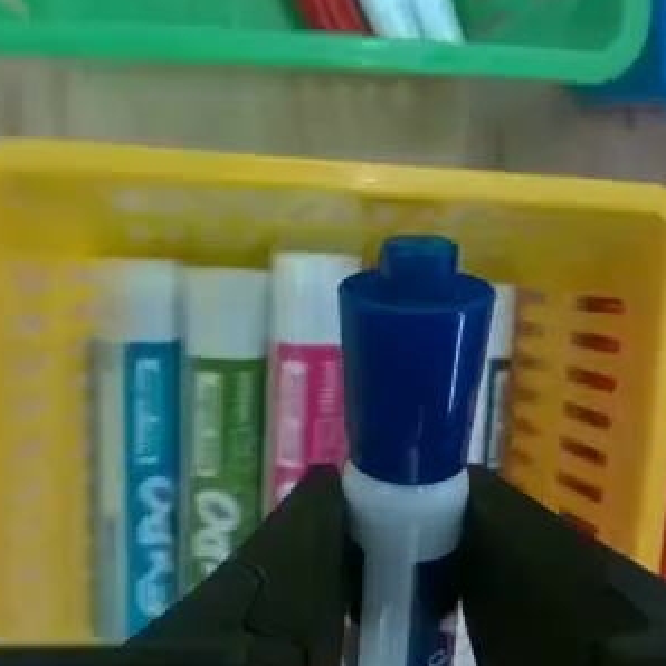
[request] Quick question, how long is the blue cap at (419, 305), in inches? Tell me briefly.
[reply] Measured along its longest side, the blue cap at (419, 305) is about 1.1 in.
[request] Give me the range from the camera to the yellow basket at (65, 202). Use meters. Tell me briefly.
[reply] The yellow basket at (65, 202) has a depth from the camera of 0.114 m.
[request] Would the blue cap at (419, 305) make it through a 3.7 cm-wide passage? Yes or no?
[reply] yes
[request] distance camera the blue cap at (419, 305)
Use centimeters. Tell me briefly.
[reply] The blue cap at (419, 305) appears at a camera distance of 7.7 cm.
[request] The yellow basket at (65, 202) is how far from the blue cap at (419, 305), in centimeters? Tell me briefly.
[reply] The distance from the blue cap at (419, 305) to the yellow basket at (65, 202) is 6.6 cm.
